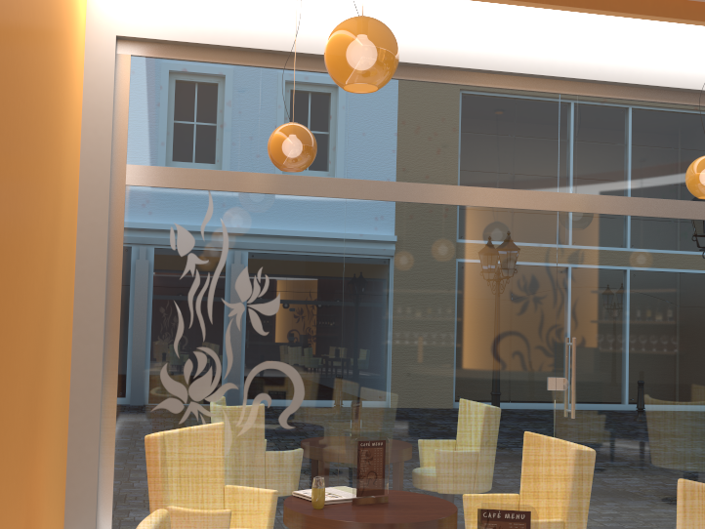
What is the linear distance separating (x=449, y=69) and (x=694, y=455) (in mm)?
3496

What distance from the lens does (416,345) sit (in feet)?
20.6

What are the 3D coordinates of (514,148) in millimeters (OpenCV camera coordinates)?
(1209, -865, 6544)

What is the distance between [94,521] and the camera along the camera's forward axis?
18.4ft

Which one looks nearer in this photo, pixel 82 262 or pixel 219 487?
pixel 219 487

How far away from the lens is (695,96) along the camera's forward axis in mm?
6904

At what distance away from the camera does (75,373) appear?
18.5ft

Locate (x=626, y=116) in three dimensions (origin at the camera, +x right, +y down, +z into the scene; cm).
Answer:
(211, -114, 677)

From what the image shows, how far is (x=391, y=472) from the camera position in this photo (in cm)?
616

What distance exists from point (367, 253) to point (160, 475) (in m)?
2.60

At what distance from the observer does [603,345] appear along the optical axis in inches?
260

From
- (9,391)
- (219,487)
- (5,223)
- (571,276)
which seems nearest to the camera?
(5,223)

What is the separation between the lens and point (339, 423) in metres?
6.10

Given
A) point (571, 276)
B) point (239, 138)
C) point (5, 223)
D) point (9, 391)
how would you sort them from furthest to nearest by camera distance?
point (571, 276)
point (239, 138)
point (9, 391)
point (5, 223)

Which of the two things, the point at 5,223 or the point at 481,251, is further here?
the point at 481,251

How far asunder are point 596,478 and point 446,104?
3011mm

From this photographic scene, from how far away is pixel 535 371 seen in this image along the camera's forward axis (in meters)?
6.46

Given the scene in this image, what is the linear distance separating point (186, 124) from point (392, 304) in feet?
6.30

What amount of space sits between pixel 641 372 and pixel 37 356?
453 centimetres

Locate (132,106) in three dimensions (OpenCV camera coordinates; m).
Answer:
(-1.51, -1.08, 5.94)

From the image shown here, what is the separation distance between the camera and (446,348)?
20.7 feet

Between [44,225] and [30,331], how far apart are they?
584mm
